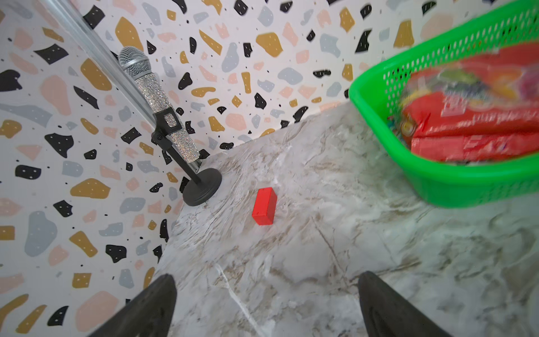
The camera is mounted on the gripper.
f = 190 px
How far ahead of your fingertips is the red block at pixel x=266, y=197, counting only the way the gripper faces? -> 217 mm
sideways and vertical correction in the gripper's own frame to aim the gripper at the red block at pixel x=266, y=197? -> right: 1 mm, down: 94 mm
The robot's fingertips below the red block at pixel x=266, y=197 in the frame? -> yes
